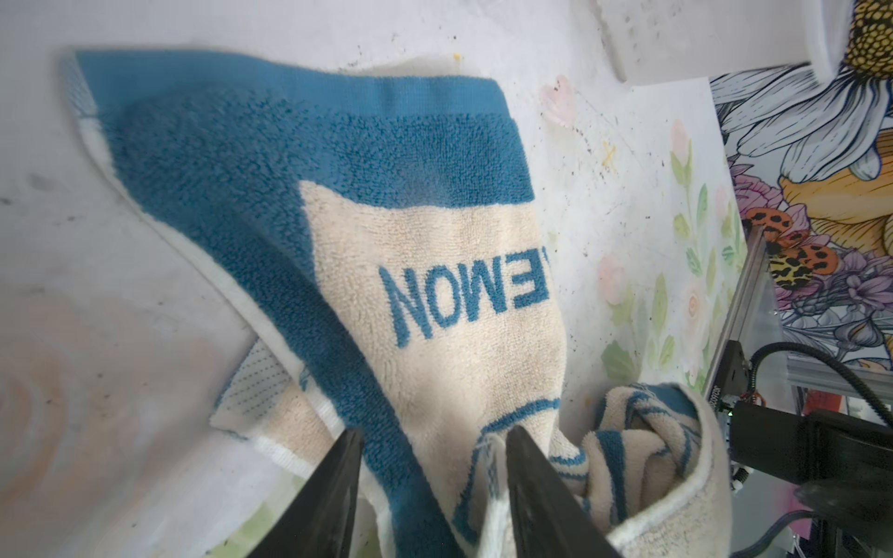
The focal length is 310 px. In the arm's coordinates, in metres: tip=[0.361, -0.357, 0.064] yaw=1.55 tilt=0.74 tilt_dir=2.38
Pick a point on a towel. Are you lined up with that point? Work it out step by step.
Towel: pixel (342, 196)
Going straight down, the gripper lands at: (403, 425)
Gap right in the picture ≈ -0.021 m
Gap up in the picture ≈ 0.075 m
Picture right, in the arm's axes = (cos(yaw), sin(yaw)) = (cos(1.55), sin(1.55)) = (0.021, 1.000)
Picture up, in the arm's axes = (-sin(yaw), cos(yaw)) = (-1.000, 0.021)
Move = gap right × picture right + gap up × picture up = -0.021 × (0.021, 1.000) + 0.075 × (-1.000, 0.021) = (-0.075, -0.019) m
Target = tip + move = (0.361, -0.357) + (-0.075, -0.019) = (0.286, -0.376) m
Length of the move = √((-0.075)² + (-0.019)²) = 0.077 m
Lined up (within 0.02 m)? 0.077 ≥ 0.02, so no
